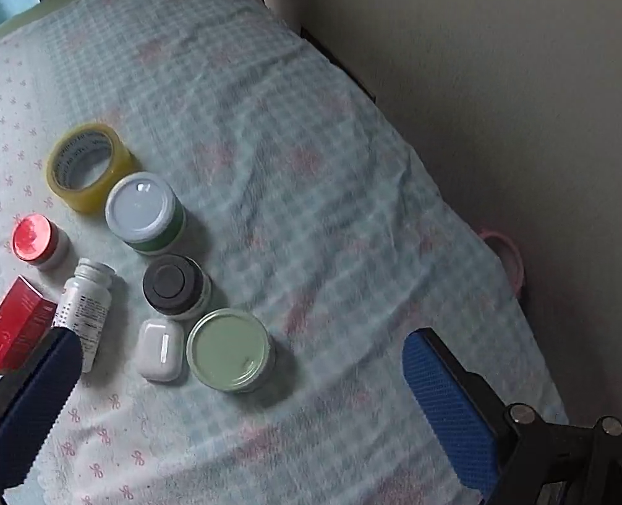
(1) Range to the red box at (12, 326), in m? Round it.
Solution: Roughly 0.28m.
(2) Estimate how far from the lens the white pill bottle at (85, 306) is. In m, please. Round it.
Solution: Roughly 0.30m.
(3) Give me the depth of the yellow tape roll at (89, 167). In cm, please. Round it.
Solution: Roughly 38cm.
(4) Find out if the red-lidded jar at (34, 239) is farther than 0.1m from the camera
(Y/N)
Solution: Y.
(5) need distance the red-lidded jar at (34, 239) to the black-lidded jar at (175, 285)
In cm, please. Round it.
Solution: Roughly 17cm.
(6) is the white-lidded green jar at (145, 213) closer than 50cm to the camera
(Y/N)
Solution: Y.
